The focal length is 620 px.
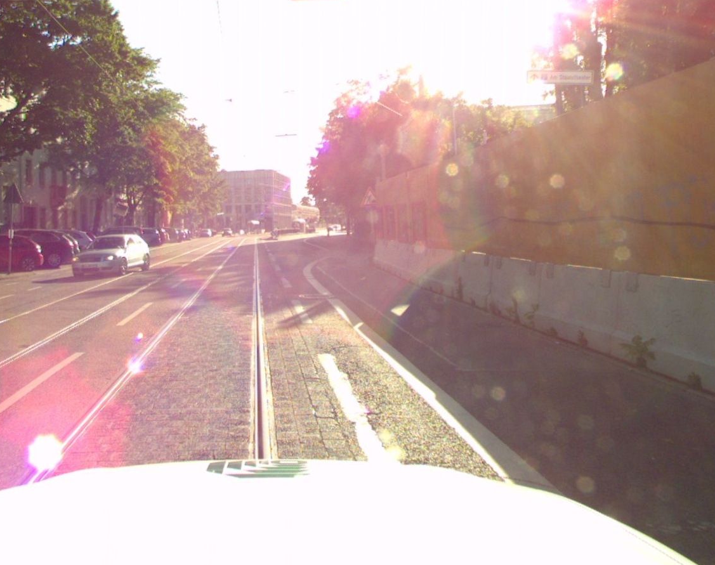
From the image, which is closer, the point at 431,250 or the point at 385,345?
the point at 385,345

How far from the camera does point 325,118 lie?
1763 inches

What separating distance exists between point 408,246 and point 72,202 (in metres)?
38.3

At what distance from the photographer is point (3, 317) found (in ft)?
32.4

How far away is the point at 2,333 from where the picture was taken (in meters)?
8.42

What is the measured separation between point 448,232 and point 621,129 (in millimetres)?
7200

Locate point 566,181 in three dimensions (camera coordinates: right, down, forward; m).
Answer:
(2.70, -1.37, 8.81)

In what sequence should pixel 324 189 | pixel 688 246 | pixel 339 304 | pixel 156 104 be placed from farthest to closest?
pixel 324 189 > pixel 156 104 > pixel 339 304 > pixel 688 246

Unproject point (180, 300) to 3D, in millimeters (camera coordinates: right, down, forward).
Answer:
(-3662, 376, 12182)

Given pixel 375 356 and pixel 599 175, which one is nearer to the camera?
pixel 375 356

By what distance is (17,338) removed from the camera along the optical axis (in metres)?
8.00

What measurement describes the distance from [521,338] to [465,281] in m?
4.51

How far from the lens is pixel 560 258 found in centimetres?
933

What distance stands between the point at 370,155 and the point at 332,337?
123 feet

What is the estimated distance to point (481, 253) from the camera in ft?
40.7

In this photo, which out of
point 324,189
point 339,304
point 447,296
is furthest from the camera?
point 324,189

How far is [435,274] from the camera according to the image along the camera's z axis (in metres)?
15.1

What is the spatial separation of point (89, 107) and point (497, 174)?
16.3 meters

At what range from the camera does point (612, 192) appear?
308 inches

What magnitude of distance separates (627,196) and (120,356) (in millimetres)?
6072

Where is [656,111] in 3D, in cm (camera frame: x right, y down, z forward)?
(299, -177, 686)

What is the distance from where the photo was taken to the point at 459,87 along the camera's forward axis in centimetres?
3385

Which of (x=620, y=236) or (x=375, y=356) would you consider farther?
(x=620, y=236)
